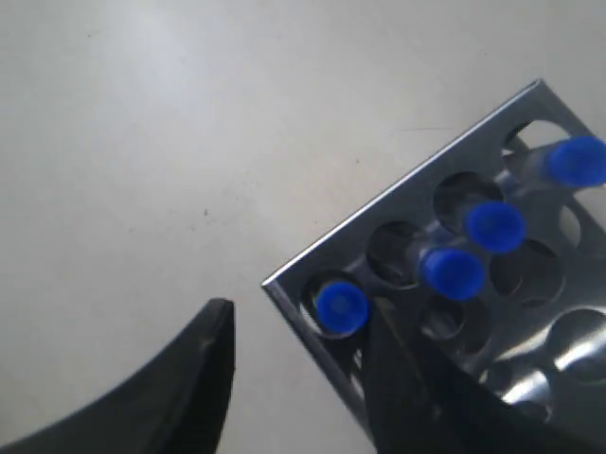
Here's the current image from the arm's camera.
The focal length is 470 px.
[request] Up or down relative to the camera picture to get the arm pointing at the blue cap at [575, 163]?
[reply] Should be up.
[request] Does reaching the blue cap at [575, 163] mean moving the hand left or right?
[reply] Should be right.
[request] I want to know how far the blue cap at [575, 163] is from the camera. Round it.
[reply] That's 11 cm.
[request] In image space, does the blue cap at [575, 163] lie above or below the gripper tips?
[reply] In the picture, the blue cap at [575, 163] is above the gripper tips.
